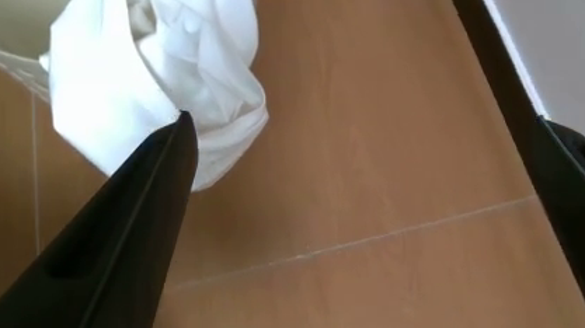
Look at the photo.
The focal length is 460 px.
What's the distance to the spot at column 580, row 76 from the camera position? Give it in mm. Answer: approximately 654 millimeters
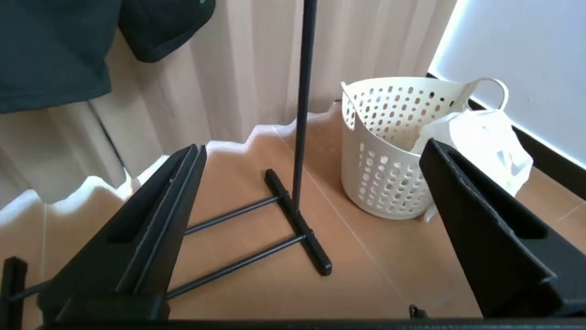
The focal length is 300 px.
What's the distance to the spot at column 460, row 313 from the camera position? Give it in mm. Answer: approximately 749 millimeters
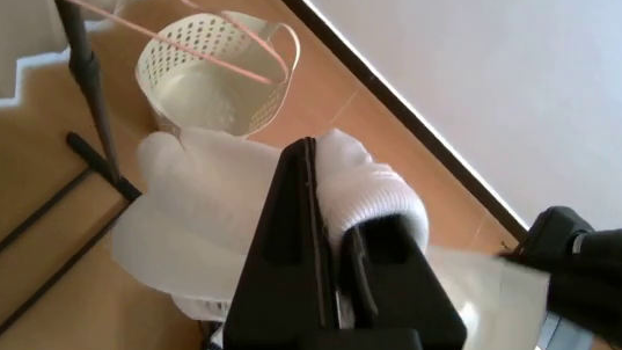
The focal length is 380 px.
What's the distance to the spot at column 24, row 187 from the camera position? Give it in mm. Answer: approximately 1051 millimeters
